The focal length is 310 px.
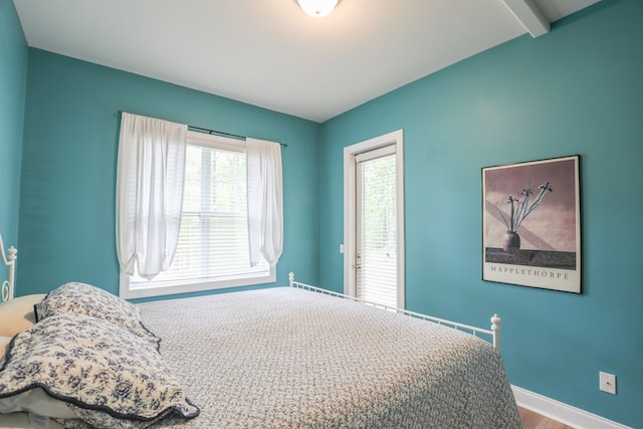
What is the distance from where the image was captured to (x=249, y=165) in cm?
341

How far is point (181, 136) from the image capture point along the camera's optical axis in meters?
2.96

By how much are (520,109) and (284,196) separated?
2.46 metres

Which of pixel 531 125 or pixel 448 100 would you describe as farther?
pixel 448 100

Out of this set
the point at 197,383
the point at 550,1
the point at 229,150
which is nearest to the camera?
the point at 197,383

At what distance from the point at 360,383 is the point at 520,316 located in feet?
5.61

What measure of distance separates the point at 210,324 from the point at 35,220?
1.74m

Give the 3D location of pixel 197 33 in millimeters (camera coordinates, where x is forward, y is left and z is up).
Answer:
(2207, 876, 1277)

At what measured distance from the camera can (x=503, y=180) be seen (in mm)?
2312

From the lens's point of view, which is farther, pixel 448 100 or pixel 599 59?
pixel 448 100

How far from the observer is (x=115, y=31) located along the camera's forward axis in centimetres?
220

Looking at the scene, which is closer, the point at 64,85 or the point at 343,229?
the point at 64,85

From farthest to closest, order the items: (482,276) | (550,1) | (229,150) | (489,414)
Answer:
1. (229,150)
2. (482,276)
3. (550,1)
4. (489,414)

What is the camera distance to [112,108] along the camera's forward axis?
270cm

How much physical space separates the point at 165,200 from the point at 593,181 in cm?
323

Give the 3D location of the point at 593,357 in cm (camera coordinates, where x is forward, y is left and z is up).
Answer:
(192, -167, -87)

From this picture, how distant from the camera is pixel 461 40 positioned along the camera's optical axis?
7.57 feet

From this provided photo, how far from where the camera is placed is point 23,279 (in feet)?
7.70

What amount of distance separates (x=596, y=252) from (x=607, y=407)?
3.01 feet

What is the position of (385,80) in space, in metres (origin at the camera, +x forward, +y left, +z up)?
(2.94, -0.60, 1.26)

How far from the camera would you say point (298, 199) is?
386 cm

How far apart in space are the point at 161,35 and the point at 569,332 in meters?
3.42

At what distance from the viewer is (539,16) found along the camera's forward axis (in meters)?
1.98
